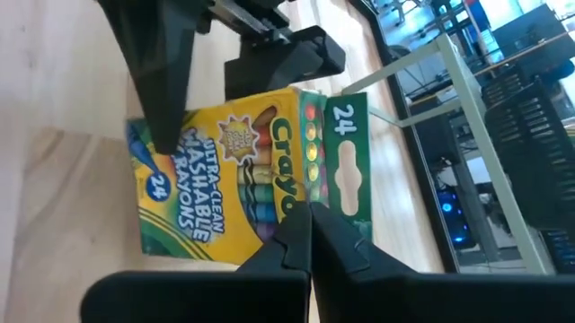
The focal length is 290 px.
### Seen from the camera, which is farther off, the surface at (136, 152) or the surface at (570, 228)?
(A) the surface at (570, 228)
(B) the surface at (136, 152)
(A) the surface at (570, 228)

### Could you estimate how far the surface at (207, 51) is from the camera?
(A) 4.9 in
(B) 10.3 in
(B) 10.3 in

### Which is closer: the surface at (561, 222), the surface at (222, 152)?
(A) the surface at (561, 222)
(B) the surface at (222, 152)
(B) the surface at (222, 152)

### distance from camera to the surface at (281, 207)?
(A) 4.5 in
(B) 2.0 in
(A) 4.5 in

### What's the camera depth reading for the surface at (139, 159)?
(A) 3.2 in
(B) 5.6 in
(B) 5.6 in

